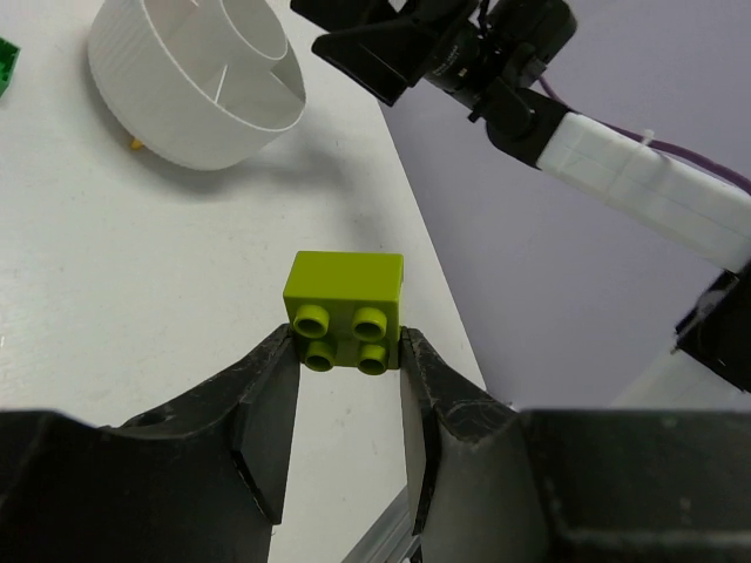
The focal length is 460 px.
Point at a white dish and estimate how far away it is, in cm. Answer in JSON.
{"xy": [177, 123], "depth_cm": 31.9}
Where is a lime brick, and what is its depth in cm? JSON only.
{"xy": [343, 307], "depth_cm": 12.6}
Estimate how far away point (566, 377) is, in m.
0.724
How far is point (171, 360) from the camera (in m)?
0.328
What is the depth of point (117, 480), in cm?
4.7
